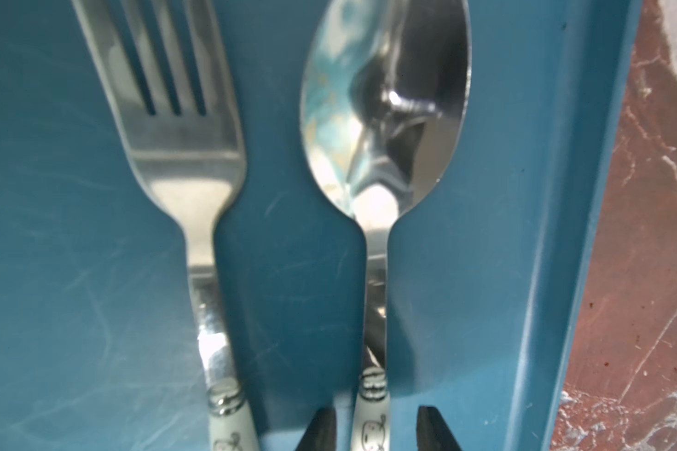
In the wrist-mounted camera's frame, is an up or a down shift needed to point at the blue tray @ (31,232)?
up
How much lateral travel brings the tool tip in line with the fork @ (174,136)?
4.3 centimetres left
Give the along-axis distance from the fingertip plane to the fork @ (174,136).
0.6 centimetres
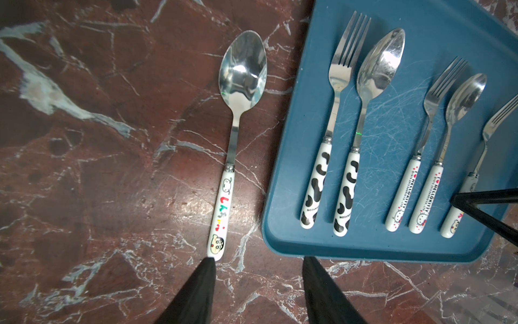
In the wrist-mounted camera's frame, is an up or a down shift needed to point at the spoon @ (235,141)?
up
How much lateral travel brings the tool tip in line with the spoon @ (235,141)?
2.0 centimetres left
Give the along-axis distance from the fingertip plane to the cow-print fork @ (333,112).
10.3 centimetres
